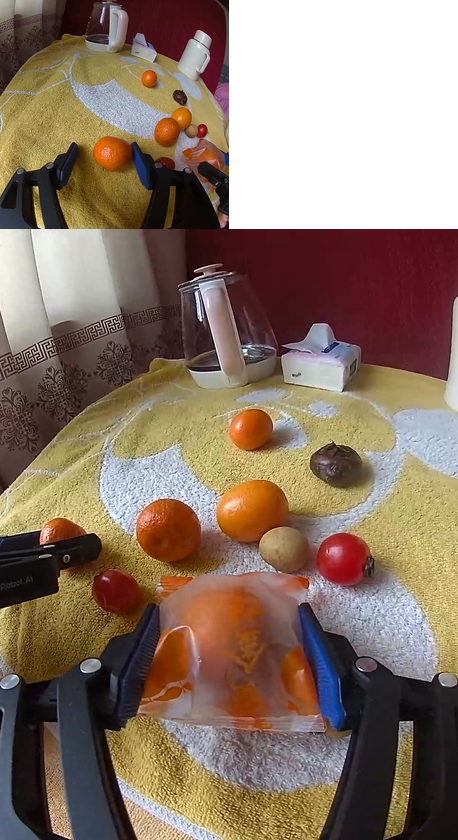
Operator: What's the distance to the spot at pixel [114, 139] from the camera position?
Robot: approximately 100 mm
Operator: The spot at pixel [129, 27] is how far from the camera?
Robot: approximately 653 mm
Operator: The loose mandarin near [112, 153] or the spot at pixel [107, 82], which one's closer?
Robot: the loose mandarin near [112, 153]
Operator: Depth order question: does the small red fruit near [166, 162] come after the spot at pixel [94, 96] going away from the camera? (Y/N)
Robot: N
Operator: Report the depth value at the spot at pixel [67, 160].
Robot: approximately 81 mm
Operator: Compute the depth of the spot at pixel [25, 172] in camera coordinates.
Robot: approximately 55 mm
